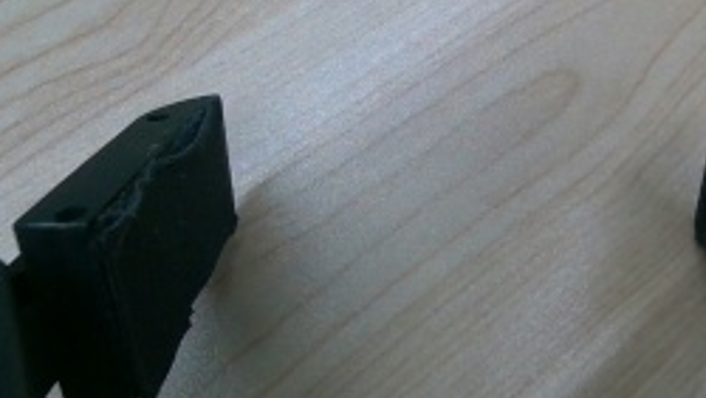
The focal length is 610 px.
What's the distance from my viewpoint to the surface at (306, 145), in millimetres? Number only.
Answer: 107
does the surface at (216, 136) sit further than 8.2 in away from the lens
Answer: no
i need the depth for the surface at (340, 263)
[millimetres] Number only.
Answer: 100
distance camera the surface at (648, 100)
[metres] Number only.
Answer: 0.103
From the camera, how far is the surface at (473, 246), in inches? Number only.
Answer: 3.9
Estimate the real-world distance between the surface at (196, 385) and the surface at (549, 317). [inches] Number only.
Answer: 2.1
